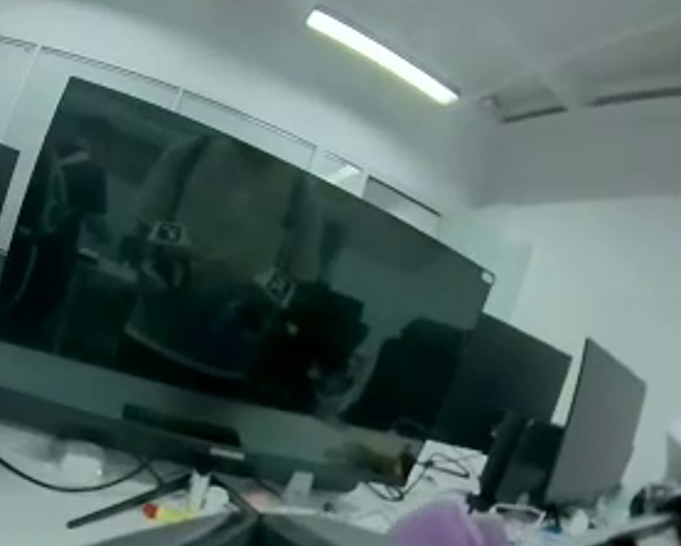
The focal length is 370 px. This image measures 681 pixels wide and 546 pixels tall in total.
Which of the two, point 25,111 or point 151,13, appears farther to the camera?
point 151,13

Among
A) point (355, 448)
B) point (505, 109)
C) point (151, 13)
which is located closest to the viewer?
point (355, 448)

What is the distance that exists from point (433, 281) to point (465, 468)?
30.22 inches

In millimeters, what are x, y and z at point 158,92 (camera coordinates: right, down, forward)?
(-1356, -1485, 2607)

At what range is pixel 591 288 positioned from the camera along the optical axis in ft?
8.280

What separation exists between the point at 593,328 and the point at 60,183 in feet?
9.633

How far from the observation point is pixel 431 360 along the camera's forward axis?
548mm

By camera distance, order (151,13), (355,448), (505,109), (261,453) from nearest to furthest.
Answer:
1. (261,453)
2. (355,448)
3. (151,13)
4. (505,109)

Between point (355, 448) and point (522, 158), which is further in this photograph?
point (522, 158)

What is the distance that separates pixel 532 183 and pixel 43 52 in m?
4.208

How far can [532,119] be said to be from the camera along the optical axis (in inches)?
141.21

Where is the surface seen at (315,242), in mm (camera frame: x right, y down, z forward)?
(-28, -37, 445)

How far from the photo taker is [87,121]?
32.0cm

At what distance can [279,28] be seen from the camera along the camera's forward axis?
297.0 cm

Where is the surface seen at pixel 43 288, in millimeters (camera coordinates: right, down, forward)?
(-305, 8, 306)

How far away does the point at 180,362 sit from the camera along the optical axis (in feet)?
1.245

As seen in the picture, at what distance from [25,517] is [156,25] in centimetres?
344.8

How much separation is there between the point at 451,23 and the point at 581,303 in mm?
2313

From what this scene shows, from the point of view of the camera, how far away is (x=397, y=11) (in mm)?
2823

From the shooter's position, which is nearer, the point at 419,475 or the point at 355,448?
the point at 355,448

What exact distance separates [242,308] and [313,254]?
106 millimetres

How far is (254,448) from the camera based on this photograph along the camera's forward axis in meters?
0.432

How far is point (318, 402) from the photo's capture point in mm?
467
